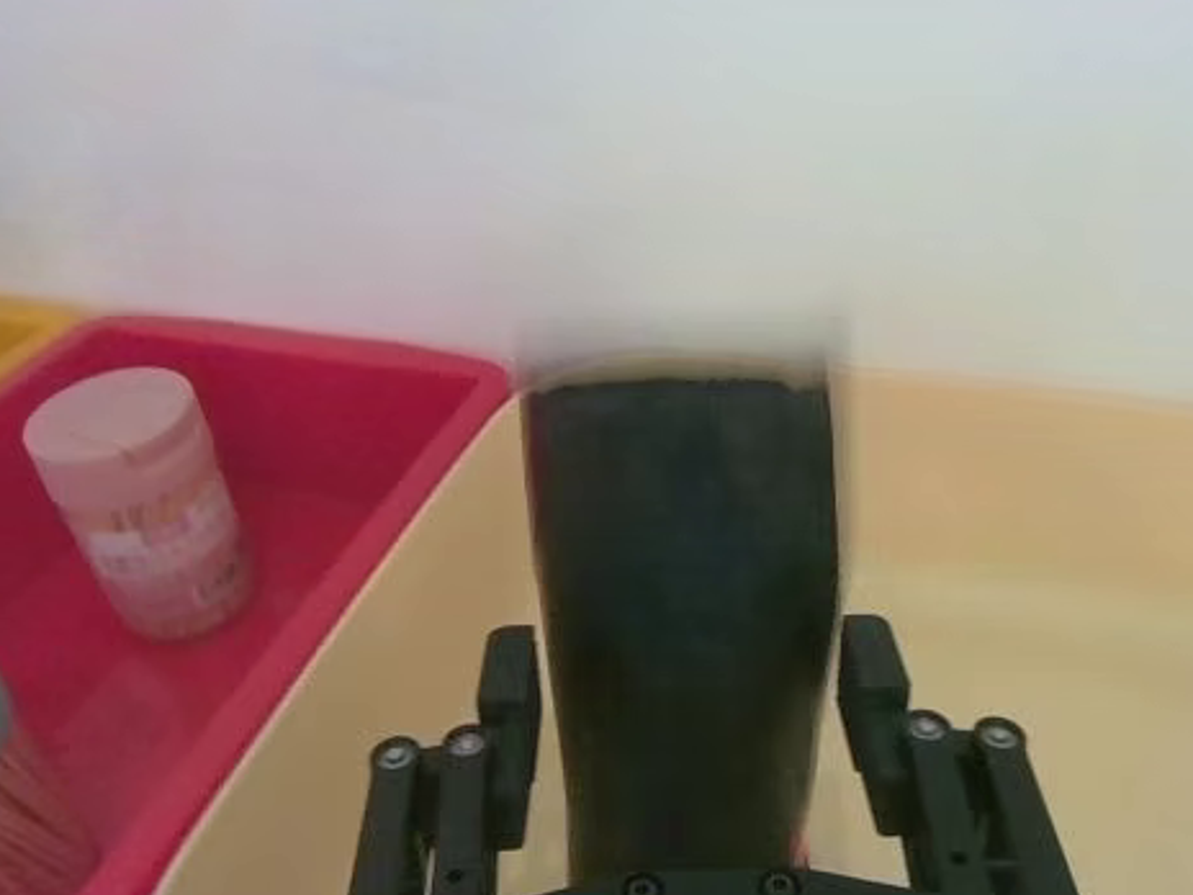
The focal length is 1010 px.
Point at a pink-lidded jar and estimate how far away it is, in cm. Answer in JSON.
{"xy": [122, 451], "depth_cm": 29.6}
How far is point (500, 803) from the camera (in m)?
0.142
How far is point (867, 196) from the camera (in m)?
0.290
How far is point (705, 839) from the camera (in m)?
0.152
